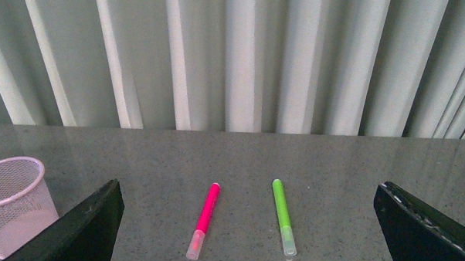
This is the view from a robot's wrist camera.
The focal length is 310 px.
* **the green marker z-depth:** 424 mm
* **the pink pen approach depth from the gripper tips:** 214 mm
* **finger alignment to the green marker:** Right 82 mm, then down 261 mm
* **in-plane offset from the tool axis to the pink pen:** Left 29 mm, then down 261 mm
